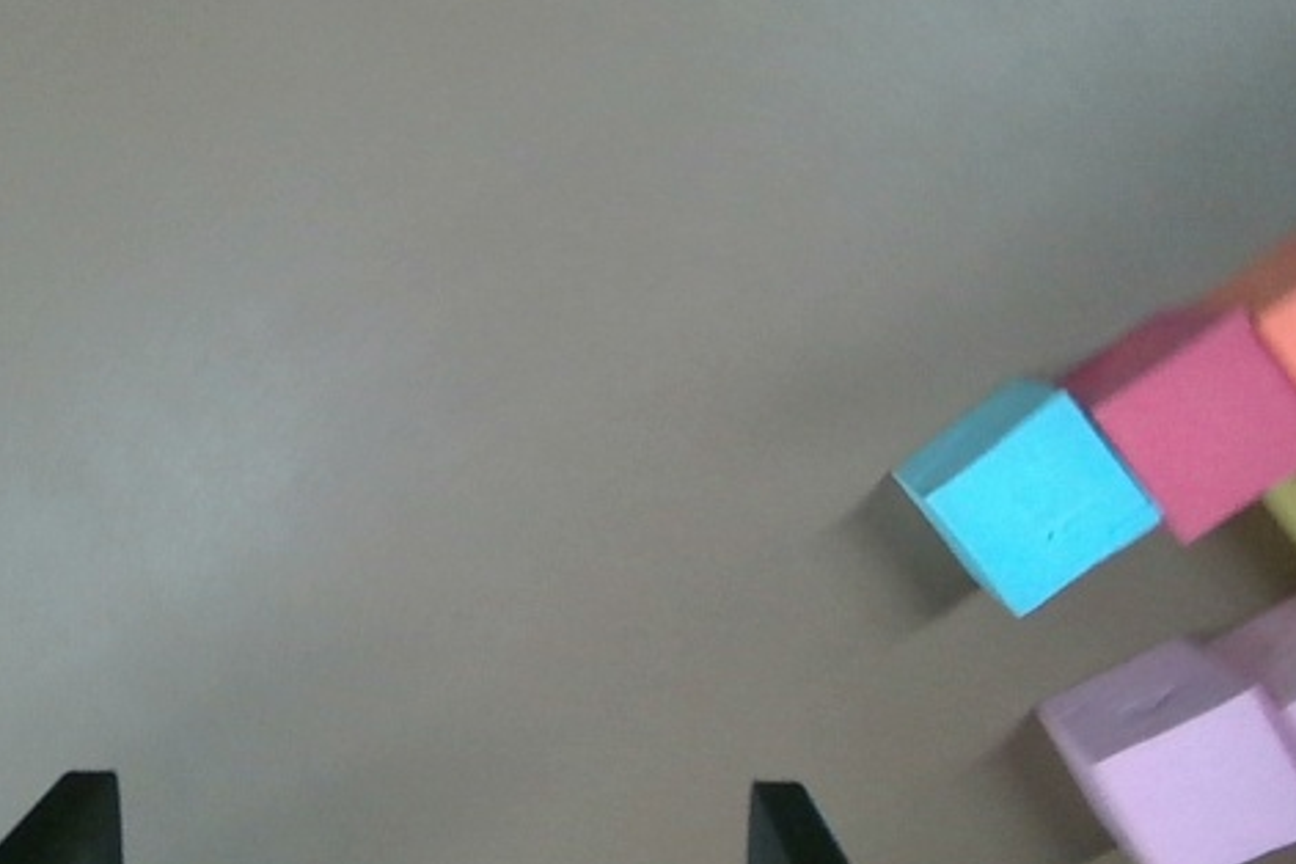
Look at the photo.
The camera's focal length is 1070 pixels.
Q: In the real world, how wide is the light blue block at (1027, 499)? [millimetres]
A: 66 millimetres.
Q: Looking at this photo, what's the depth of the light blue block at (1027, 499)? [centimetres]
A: 38.4 centimetres.
